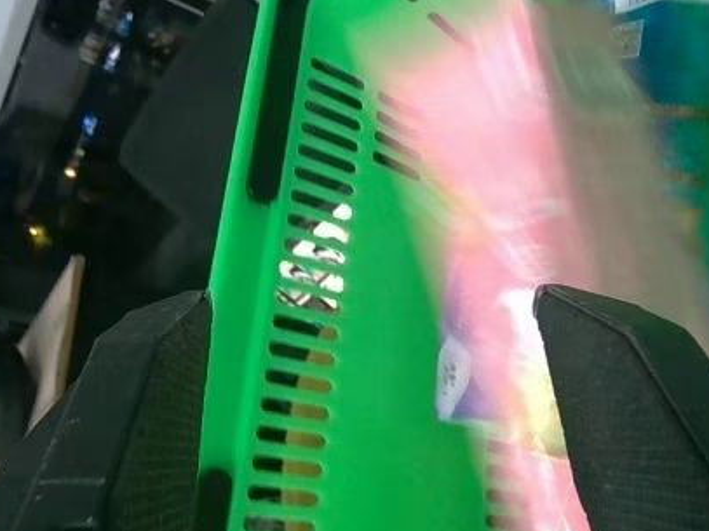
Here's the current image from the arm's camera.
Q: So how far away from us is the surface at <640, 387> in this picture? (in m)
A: 0.076 m.
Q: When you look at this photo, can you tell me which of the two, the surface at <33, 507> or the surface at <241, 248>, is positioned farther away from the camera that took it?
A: The surface at <241, 248>.
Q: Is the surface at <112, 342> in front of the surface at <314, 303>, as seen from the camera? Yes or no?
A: Yes.
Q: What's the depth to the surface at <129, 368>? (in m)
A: 0.074 m.
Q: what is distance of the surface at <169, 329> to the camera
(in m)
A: 0.081 m.
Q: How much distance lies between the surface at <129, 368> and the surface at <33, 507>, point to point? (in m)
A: 0.018 m.
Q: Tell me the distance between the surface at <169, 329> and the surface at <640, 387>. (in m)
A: 0.053 m.
